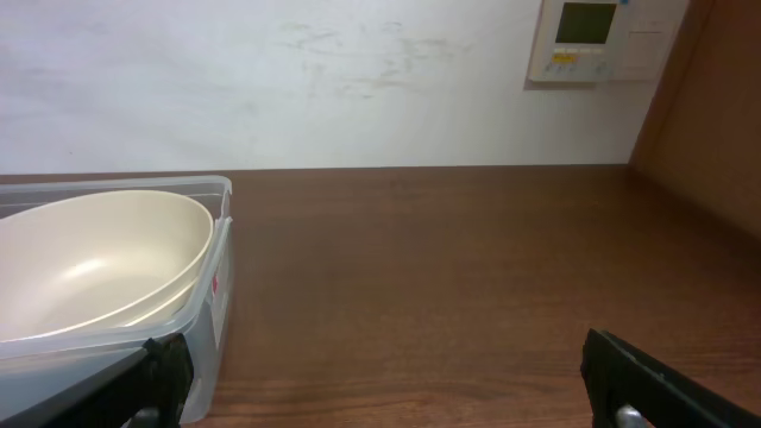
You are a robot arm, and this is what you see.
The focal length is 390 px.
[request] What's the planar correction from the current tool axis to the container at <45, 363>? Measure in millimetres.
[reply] left 158 mm; down 70 mm
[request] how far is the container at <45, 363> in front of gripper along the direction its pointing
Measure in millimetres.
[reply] 63 mm
